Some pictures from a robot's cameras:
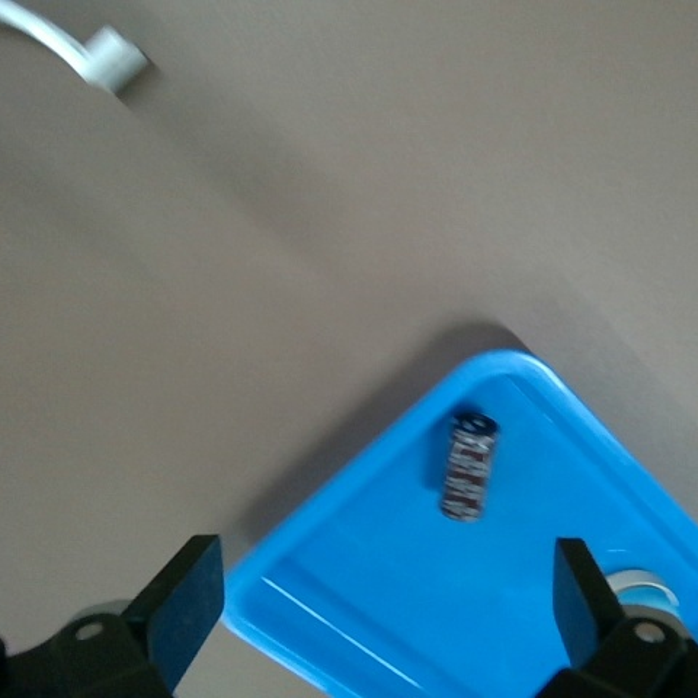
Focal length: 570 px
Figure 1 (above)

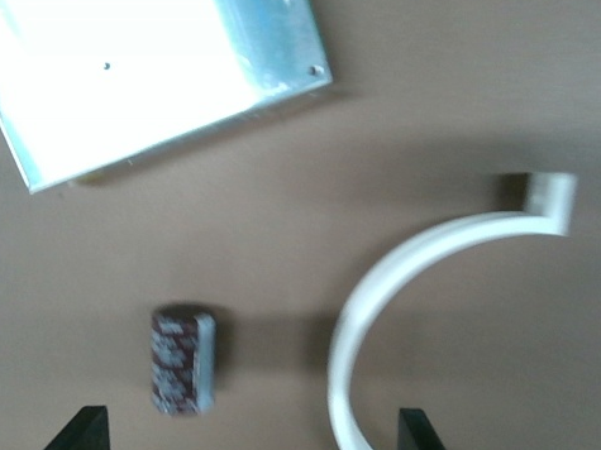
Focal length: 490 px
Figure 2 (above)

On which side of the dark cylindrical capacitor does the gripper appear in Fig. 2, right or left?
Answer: right
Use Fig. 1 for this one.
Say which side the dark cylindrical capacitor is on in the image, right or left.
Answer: right
